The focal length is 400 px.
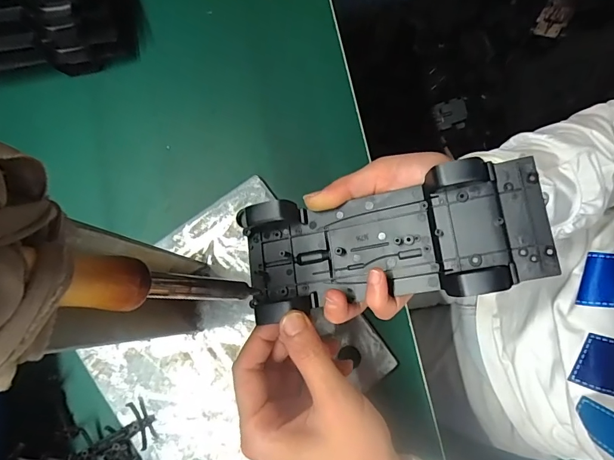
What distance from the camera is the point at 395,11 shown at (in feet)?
3.42

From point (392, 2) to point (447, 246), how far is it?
1.02 metres

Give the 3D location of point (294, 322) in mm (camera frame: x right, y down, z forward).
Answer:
(-7, 57, 249)

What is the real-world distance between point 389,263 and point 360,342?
91 millimetres

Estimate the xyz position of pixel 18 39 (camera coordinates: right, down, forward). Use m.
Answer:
(-0.240, -0.160, 0.363)

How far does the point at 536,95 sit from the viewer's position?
827 mm

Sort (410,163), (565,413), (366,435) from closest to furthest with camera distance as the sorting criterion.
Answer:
(366,435), (410,163), (565,413)

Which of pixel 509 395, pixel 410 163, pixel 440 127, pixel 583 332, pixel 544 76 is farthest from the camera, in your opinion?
pixel 440 127

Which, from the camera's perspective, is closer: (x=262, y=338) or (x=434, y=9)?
(x=262, y=338)

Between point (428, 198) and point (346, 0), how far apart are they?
923mm

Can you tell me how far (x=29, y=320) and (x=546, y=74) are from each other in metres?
0.99

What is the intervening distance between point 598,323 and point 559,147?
0.496ft

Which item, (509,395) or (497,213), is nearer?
(497,213)

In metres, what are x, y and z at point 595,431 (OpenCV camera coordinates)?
(0.217, 0.152, 0.286)

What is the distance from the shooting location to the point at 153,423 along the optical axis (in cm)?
32.0

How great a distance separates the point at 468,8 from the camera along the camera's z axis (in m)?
1.01

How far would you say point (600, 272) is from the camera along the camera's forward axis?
31.5 cm

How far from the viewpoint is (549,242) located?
0.720 ft

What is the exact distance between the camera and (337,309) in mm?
256

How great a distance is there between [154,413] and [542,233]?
30.4 cm

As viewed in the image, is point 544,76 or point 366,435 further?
point 544,76

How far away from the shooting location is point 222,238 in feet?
1.12

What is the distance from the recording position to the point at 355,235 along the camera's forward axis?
0.27m
